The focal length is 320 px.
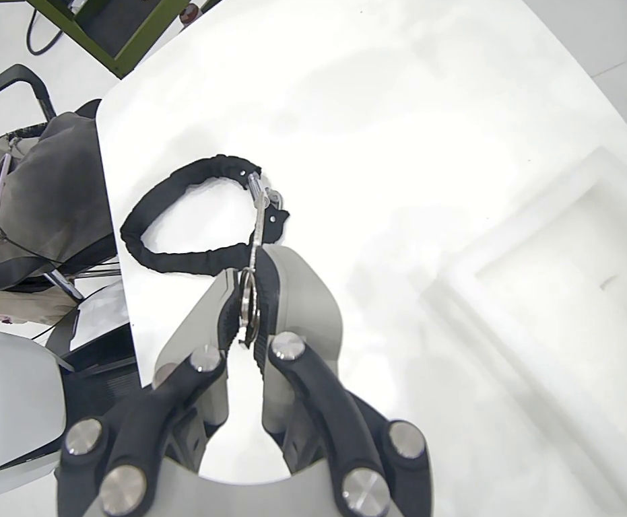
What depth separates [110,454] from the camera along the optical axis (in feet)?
0.21

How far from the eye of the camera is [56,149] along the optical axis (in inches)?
20.51

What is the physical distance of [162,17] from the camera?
772mm

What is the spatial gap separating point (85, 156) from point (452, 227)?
606 mm

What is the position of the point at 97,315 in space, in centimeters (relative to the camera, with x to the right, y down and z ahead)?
(-59.3, 15.5, 78.9)

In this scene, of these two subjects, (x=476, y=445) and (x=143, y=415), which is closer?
(x=143, y=415)

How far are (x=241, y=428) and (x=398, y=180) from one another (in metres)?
0.33

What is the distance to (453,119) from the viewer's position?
0.36m

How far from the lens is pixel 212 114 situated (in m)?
0.46

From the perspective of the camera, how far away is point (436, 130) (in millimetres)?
367

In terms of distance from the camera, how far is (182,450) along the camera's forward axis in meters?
0.07

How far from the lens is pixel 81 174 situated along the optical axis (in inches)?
21.37

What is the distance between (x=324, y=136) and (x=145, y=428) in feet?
1.28

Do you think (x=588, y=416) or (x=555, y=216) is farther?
(x=555, y=216)

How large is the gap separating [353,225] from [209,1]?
115.1 centimetres

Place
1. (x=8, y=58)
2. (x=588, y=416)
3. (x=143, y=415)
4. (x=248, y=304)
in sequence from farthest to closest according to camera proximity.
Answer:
(x=8, y=58) > (x=588, y=416) > (x=248, y=304) > (x=143, y=415)

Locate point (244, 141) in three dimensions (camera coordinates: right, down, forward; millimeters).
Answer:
(-95, -161, 433)
